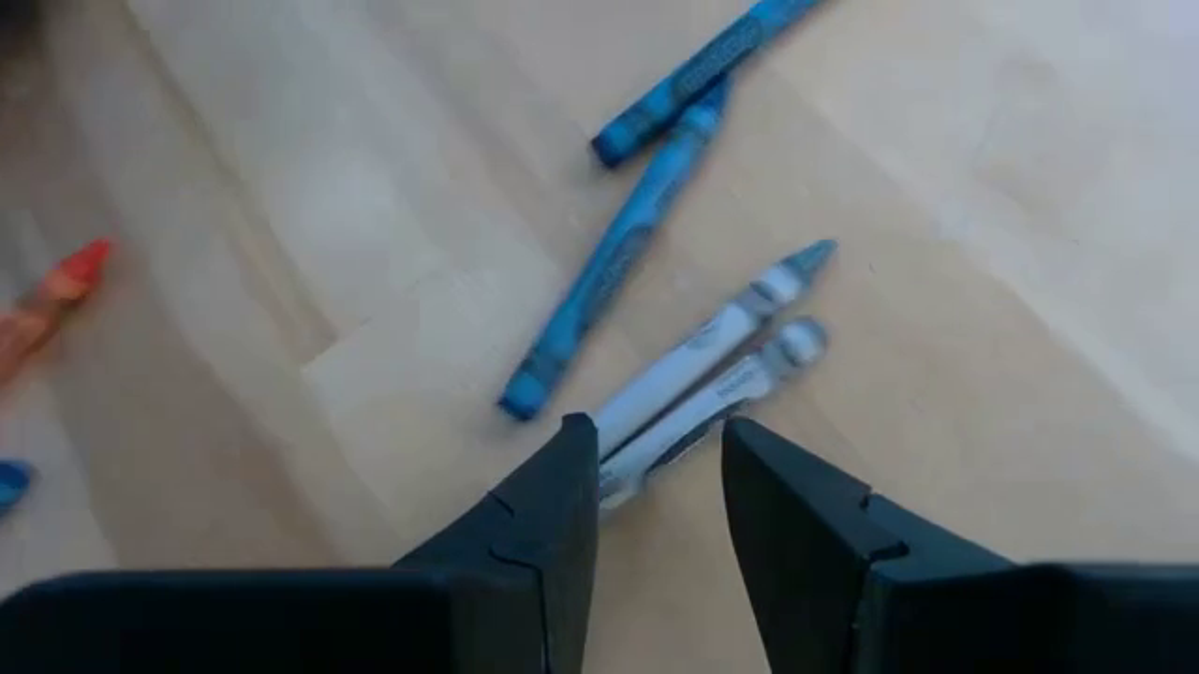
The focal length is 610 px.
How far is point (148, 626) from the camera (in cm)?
3.5
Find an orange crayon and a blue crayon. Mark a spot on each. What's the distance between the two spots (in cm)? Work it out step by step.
Orange crayon: at (30, 324), depth ≈ 15.0 cm
Blue crayon: at (639, 218), depth ≈ 13.4 cm
Gap across the image ≈ 15.3 cm
Depth gap = 15.0 - 13.4 = 1.6 cm
Distance = √(gap across the image² + depth gap²) = √(15.3² + 1.6²) = 15.4 cm
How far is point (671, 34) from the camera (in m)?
0.153
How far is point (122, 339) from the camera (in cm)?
15.2
